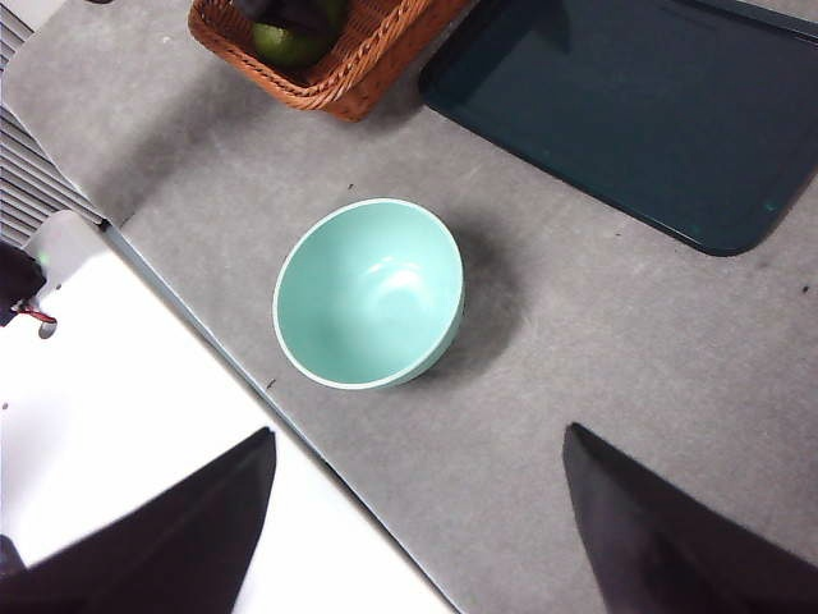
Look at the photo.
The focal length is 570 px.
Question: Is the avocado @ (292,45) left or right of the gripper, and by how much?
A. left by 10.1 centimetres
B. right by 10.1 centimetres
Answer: A

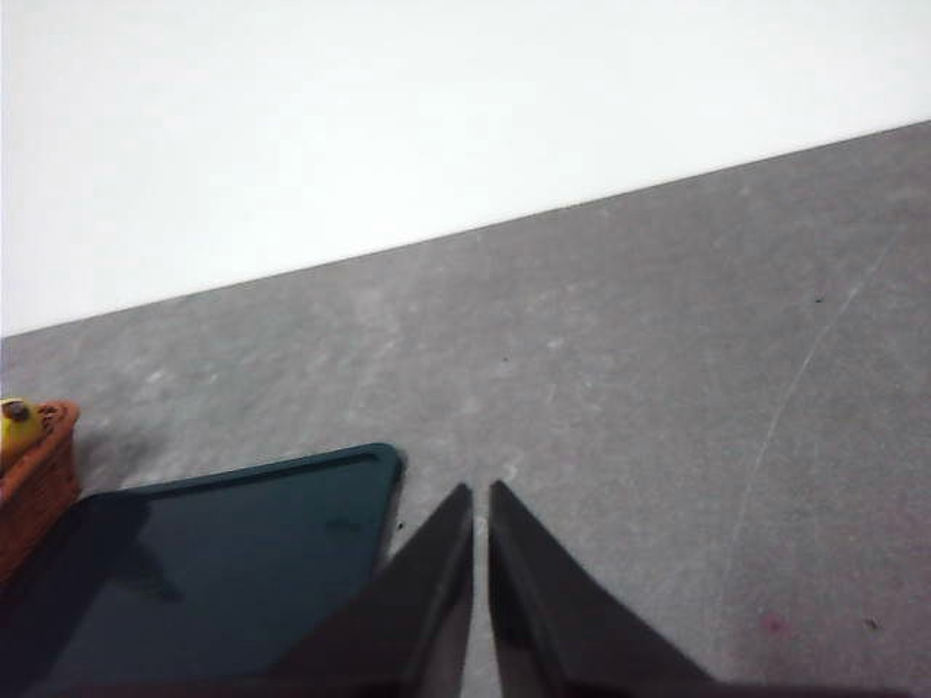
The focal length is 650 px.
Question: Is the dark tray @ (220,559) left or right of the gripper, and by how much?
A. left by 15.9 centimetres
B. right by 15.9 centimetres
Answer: A

